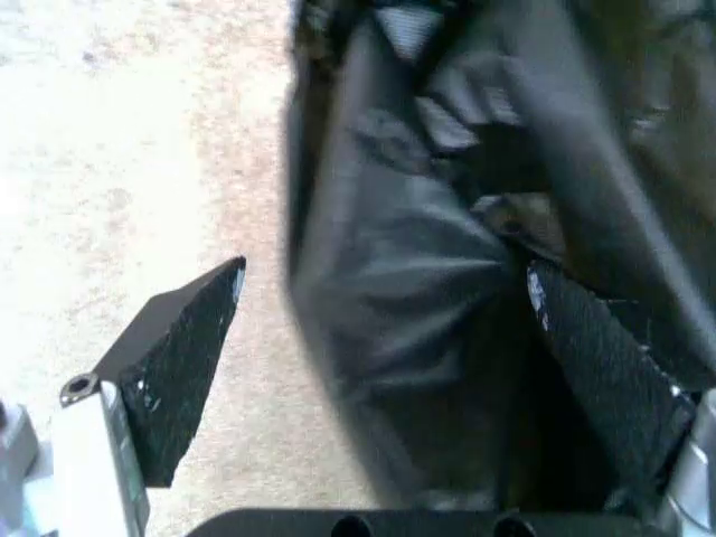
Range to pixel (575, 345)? Close to 0.101 meters.
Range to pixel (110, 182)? Close to 0.406 meters.
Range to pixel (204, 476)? Close to 0.361 meters.
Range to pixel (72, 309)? Close to 0.383 meters.
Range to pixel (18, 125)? Close to 0.411 meters.
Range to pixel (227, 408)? Close to 0.373 meters.
